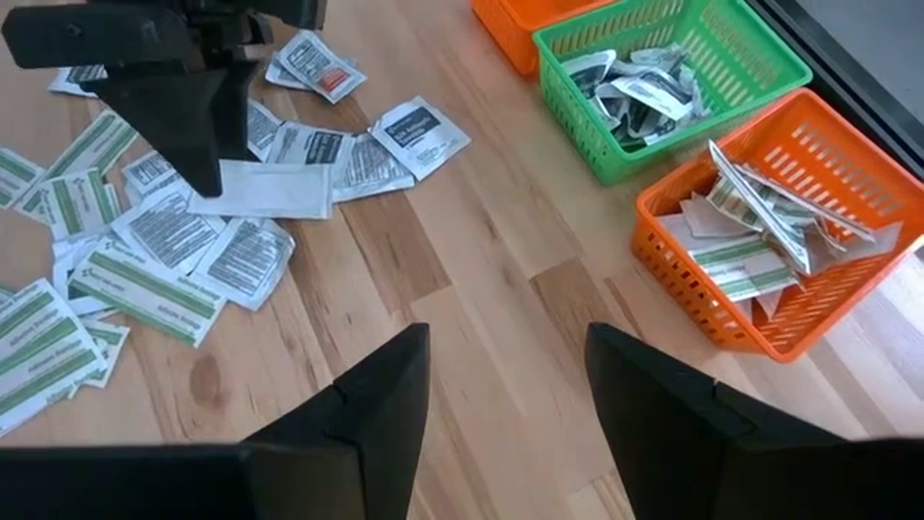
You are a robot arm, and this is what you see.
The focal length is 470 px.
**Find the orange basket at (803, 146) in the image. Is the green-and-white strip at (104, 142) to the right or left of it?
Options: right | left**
left

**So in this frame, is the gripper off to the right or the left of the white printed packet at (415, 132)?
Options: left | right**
right

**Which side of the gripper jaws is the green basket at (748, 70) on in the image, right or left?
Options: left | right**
right

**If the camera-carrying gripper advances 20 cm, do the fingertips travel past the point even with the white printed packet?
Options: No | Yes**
No

